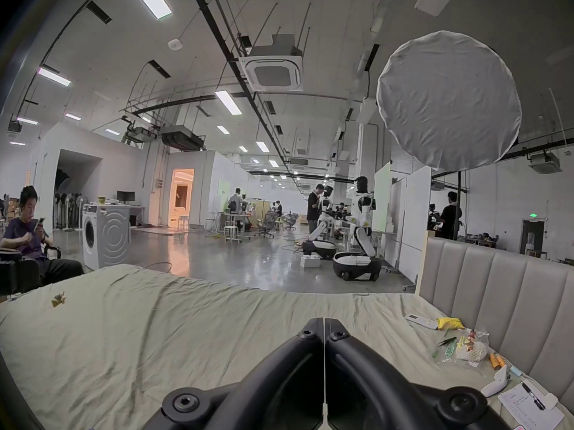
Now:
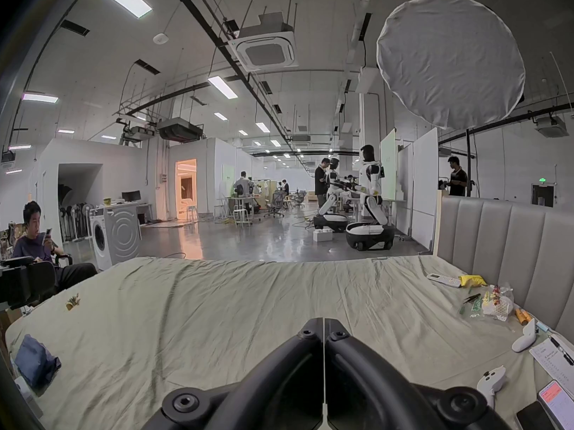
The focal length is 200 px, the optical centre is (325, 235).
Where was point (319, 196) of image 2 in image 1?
[310, 221]
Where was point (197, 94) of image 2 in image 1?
[203, 105]
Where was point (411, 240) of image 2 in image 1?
[398, 272]
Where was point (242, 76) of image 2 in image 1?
[248, 94]
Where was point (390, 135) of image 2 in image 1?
[385, 167]
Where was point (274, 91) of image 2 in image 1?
[277, 112]
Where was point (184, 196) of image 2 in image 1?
[177, 204]
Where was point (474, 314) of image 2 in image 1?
[446, 358]
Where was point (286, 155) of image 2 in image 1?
[283, 176]
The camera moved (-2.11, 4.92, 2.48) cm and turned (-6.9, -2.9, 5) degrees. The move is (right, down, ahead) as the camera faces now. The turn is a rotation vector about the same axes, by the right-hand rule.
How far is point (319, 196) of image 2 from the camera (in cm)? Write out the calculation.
Match in image 1: (310, 221)
Lens distortion: small
Corrected for the turn = (310, 221) rotated by (6.9, 2.9, -5) degrees = (318, 198)
Disparity in y = 198 - 196 = 2 px, too small to triangulate
Estimated depth: about 471.7 cm
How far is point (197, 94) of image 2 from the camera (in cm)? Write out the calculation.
Match in image 1: (203, 105)
Lens distortion: too large to triangulate
Estimated depth: about 476.0 cm
